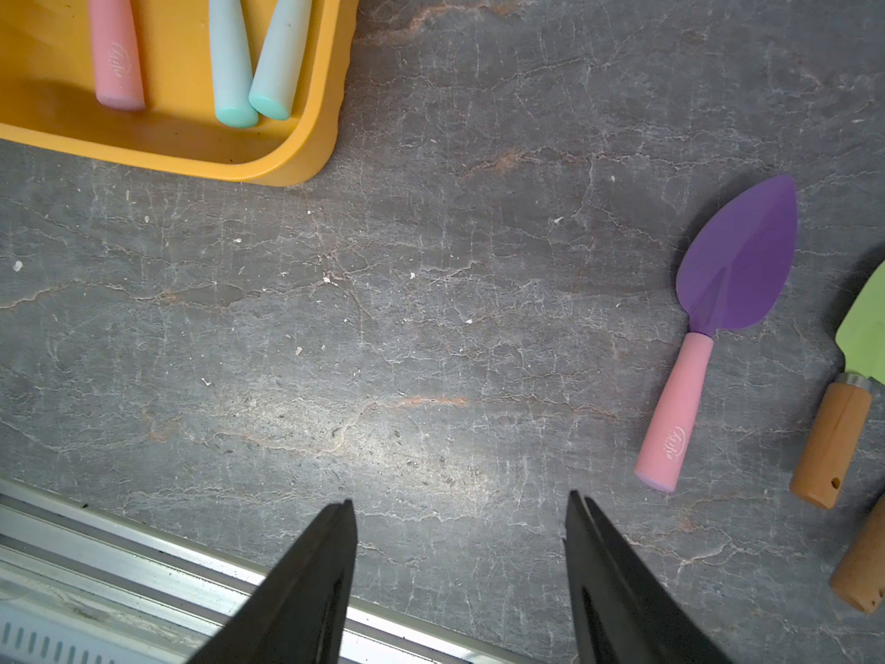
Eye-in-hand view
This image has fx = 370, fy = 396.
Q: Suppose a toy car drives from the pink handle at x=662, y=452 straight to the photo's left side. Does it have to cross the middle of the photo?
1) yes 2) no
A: 1
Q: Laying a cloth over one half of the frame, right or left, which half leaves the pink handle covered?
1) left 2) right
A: 2
